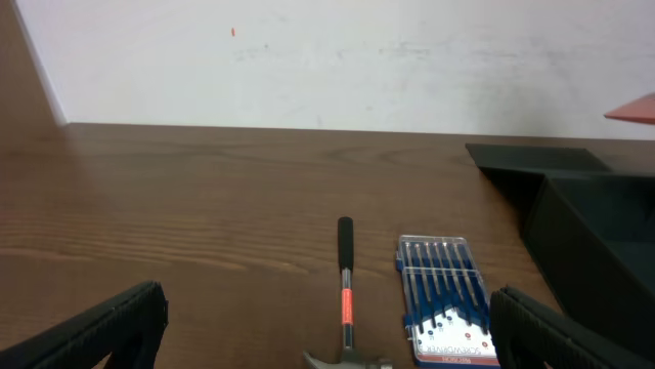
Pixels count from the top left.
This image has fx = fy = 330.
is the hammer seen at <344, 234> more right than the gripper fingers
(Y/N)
Y
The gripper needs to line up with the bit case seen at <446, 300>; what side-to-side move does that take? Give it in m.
0.101 metres to the right
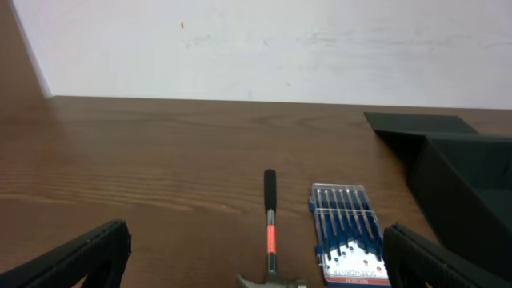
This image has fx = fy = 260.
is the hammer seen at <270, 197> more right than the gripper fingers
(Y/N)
Y
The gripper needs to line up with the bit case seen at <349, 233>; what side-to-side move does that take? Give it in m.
0.102 metres to the right
